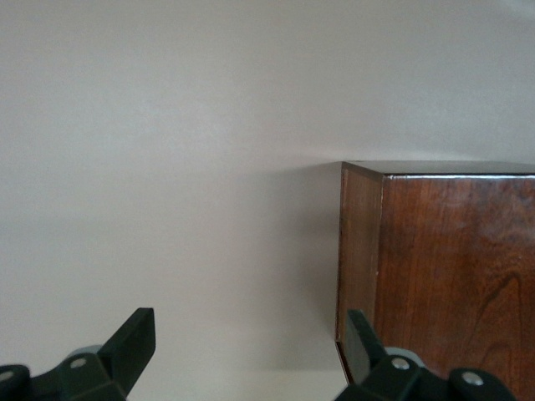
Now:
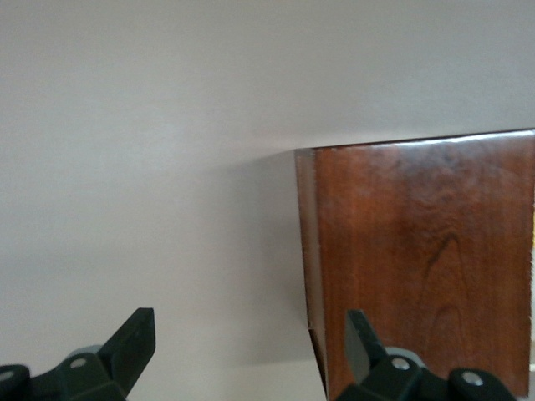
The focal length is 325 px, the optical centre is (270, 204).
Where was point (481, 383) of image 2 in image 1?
on the gripper
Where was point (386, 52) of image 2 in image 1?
[448, 68]
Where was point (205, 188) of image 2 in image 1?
[246, 192]
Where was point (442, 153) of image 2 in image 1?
[517, 190]
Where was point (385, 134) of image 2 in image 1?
[436, 153]
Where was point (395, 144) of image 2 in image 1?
[469, 177]
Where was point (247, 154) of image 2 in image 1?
[293, 161]
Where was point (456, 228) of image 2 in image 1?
[519, 267]
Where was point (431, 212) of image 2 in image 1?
[496, 249]
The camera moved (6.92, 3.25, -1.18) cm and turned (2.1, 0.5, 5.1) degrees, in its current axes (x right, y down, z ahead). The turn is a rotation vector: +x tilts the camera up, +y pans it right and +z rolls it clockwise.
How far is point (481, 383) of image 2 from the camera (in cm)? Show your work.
In image 1: it moves with the camera, so can't triangulate
Estimated depth ≈ 9.3 cm
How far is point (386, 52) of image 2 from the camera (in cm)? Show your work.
In image 1: (448, 68)
Lens distortion: small
Without the rotation = (448, 68) rotated by (-2.1, -0.5, -5.1) degrees = (430, 68)
Parallax in x = 430 − 386 = 44 px
Pixels from centre = 430 − 270 = 160 px
Depth = (focal length × move right − pixels from centre × move ahead) / parallax = (325 × 6.92 − 160 × (-1.18)) / 44 = (2249 − (-188.8)) / 44 = 2437.8 / 44 = 55.4 cm
